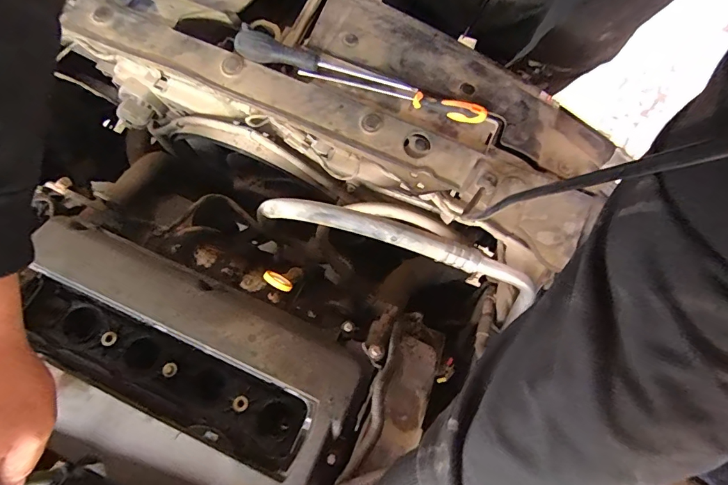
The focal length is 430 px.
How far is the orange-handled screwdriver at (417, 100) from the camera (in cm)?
51.0
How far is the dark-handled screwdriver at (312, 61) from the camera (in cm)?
51.8
